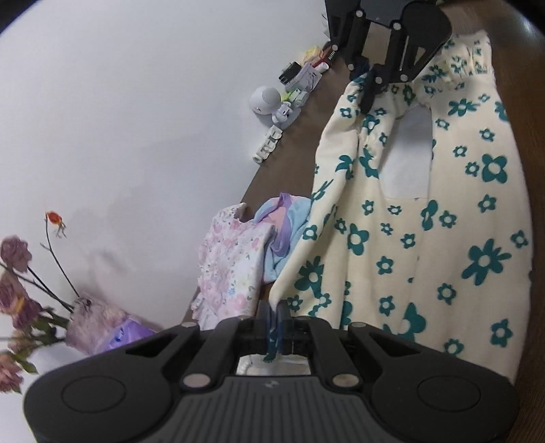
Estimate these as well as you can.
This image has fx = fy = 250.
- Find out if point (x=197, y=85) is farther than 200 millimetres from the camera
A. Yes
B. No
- A
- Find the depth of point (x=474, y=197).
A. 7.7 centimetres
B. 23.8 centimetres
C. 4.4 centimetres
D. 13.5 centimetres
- D
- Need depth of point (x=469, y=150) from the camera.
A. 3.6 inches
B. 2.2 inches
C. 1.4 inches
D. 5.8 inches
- D
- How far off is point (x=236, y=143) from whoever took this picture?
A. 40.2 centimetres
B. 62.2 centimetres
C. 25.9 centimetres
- B
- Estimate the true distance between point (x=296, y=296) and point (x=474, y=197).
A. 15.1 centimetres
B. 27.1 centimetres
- A
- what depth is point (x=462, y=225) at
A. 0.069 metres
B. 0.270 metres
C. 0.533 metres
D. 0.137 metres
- D
